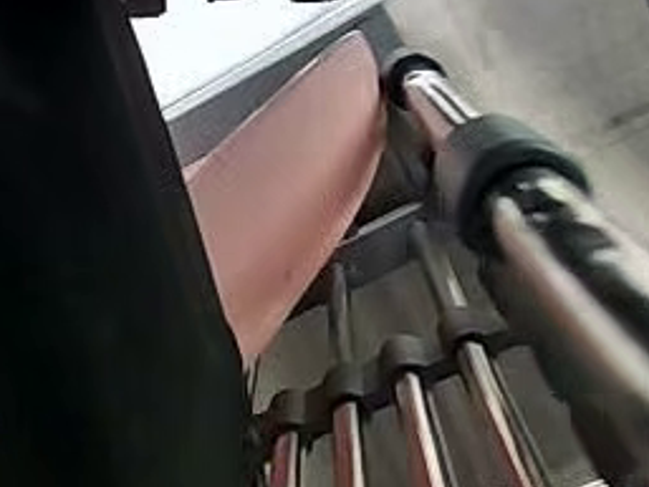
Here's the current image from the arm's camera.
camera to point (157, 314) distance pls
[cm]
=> Roughly 6.7cm
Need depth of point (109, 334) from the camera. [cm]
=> Roughly 6.2cm
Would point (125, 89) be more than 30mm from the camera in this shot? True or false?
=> True
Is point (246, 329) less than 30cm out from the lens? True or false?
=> True
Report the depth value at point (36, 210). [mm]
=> Roughly 54mm
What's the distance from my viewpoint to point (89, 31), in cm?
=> Roughly 5.7cm
